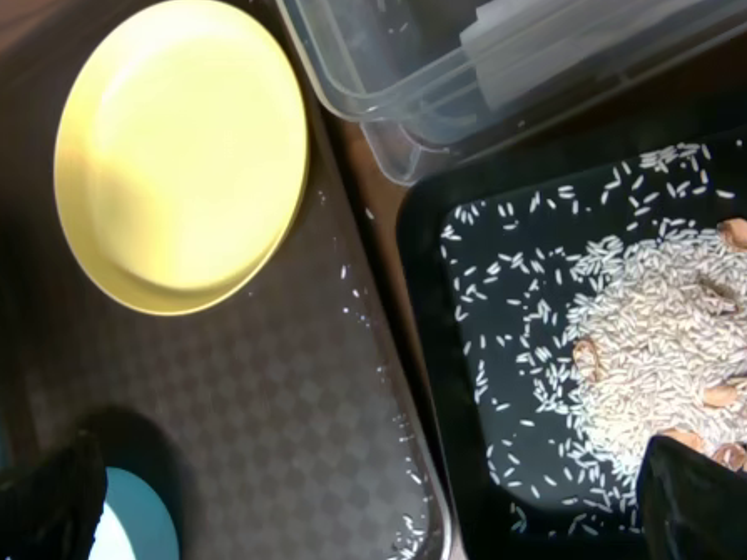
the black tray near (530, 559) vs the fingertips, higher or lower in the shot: lower
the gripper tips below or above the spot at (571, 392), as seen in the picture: below
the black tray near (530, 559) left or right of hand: right
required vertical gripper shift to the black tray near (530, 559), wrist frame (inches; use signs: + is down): 6
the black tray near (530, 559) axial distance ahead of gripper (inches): 4
